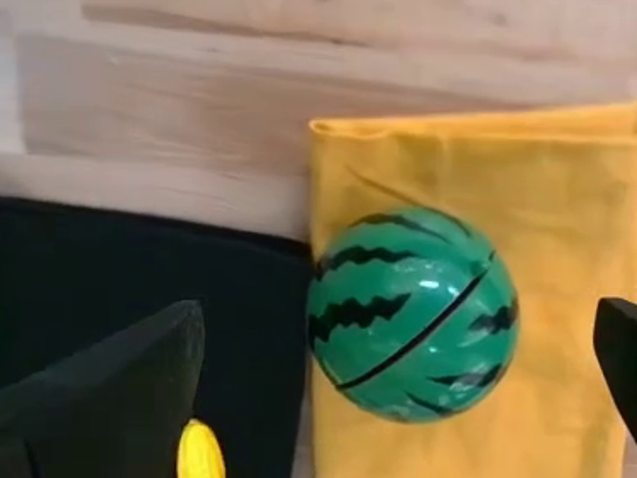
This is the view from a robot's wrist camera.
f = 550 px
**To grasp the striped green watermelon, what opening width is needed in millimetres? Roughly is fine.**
56

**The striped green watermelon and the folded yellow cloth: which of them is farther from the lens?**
folded yellow cloth

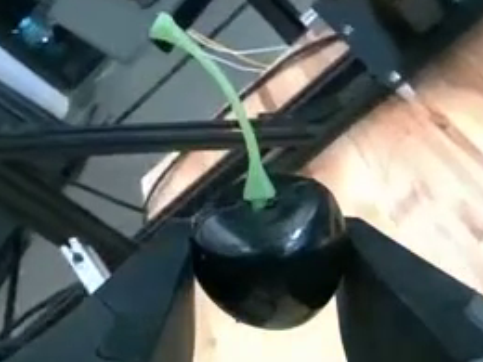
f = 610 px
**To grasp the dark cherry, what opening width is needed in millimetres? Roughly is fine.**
26

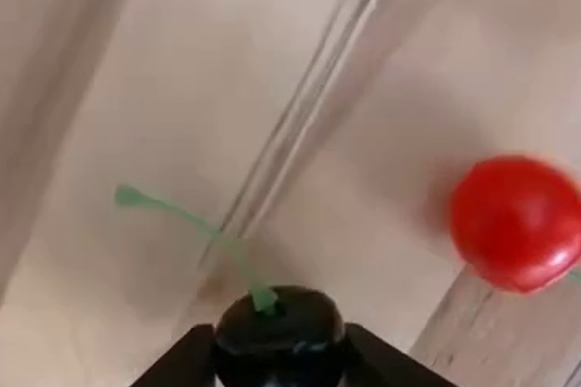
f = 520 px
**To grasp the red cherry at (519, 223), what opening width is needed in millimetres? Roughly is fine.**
25

